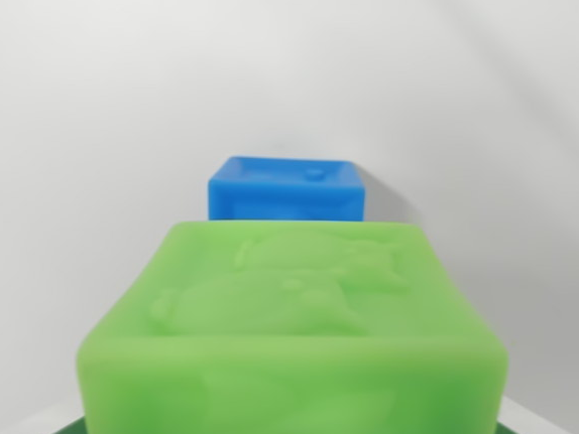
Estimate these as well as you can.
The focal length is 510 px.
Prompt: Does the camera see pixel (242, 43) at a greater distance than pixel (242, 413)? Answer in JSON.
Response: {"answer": true}

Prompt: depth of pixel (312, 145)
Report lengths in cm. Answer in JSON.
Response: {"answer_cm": 21.8}

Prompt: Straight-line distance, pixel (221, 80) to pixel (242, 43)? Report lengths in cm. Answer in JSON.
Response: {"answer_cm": 1.7}

